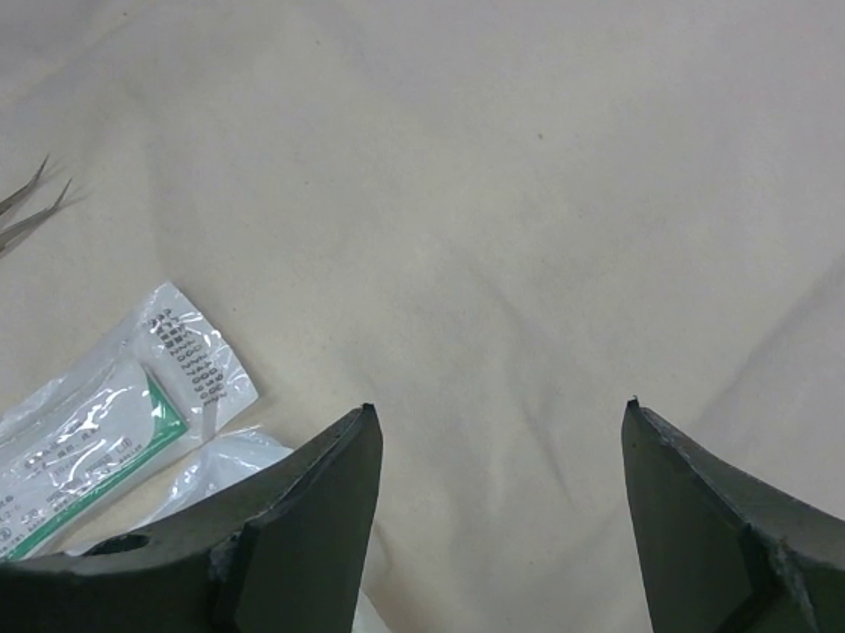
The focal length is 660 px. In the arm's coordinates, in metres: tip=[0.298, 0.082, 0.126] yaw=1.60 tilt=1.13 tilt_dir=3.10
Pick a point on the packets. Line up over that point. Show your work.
Packets: at (65, 438)
Spot straight below the gripper: (457, 457)
Gap right in the picture ≈ -0.143 m
Gap up in the picture ≈ 0.004 m
Picture right, in the arm's axes = (cos(yaw), sin(yaw)) = (cos(1.60), sin(1.60)) = (-0.029, 1.000)
Picture up, in the arm's axes = (-sin(yaw), cos(yaw)) = (-1.000, -0.029)
Move = gap right × picture right + gap up × picture up = -0.143 × (-0.029, 1.000) + 0.004 × (-1.000, -0.029) = (0.000, -0.143) m
New position = tip + move = (0.298, 0.082) + (0.000, -0.143) = (0.298, -0.061) m
Distance to move = √(0.000² + (-0.143)²) = 0.143 m
Lined up before the move (within 0.02 m)? 0.143 ≥ 0.02, so no
